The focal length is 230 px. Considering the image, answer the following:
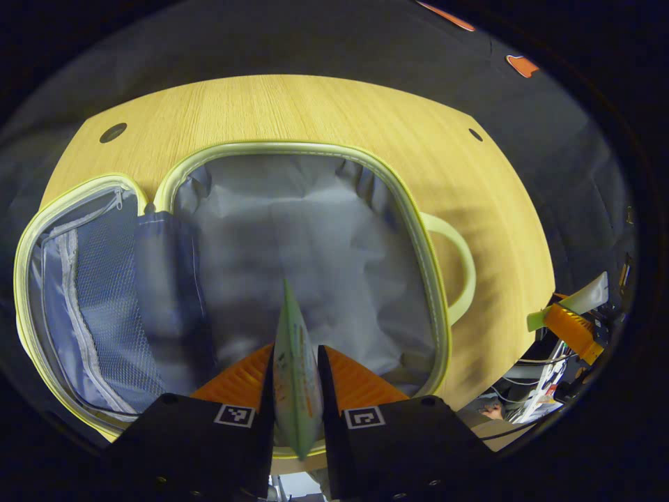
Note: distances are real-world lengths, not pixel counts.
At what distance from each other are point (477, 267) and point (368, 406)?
38.2 centimetres

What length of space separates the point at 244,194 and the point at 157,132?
21.4cm

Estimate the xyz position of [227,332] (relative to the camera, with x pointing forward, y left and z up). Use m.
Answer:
(0.172, 0.094, -0.085)

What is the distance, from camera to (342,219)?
0.248 meters

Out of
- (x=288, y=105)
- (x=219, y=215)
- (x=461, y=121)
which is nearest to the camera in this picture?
(x=219, y=215)

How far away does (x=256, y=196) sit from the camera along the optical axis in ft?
0.738

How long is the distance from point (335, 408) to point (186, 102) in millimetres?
477

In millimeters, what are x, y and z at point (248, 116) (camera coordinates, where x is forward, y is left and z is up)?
(273, 125, 243)

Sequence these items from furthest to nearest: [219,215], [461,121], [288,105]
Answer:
[461,121] > [288,105] > [219,215]

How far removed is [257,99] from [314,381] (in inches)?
17.06

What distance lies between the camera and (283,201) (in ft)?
0.780

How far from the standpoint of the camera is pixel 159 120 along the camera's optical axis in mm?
215

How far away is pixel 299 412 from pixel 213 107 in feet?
1.415

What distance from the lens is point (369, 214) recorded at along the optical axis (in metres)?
0.253

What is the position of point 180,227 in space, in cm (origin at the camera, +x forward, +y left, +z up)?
(16.2, 13.5, 2.5)

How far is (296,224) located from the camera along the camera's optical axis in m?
0.235

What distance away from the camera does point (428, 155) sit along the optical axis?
0.382 m

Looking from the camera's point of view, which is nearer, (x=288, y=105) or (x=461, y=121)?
(x=288, y=105)

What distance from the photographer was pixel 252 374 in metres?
0.085

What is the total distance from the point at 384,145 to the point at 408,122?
141 mm

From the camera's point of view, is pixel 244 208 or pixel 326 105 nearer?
pixel 244 208

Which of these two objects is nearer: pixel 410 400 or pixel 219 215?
pixel 410 400

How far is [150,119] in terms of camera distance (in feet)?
0.686
